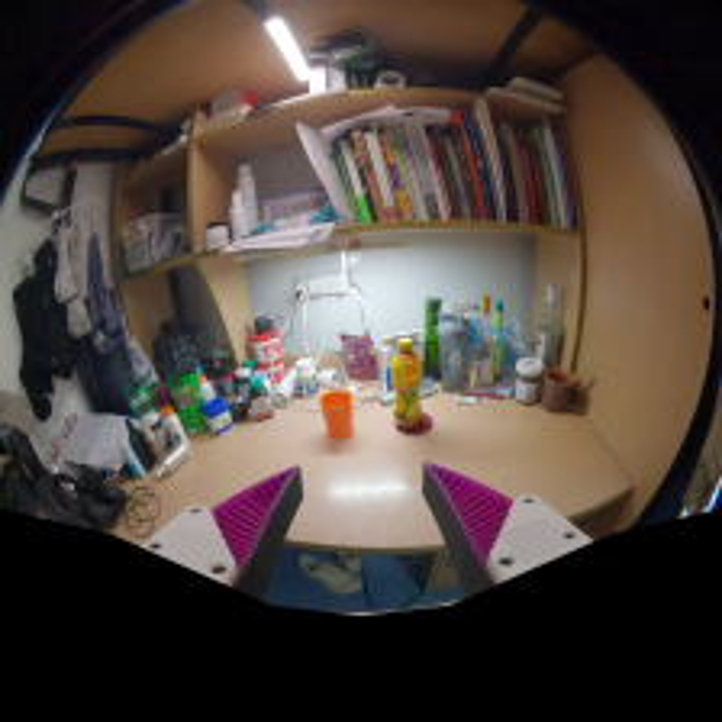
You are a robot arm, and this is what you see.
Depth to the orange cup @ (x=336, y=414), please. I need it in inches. 24.1 in
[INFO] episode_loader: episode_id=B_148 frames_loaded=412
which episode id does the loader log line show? B_148
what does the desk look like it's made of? light wood or wood laminate
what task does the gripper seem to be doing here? It seems to be about to handle the cup or the drink bottle at the middle of the desk.
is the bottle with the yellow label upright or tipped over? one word upright
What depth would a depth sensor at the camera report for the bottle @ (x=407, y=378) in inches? 23.0 in
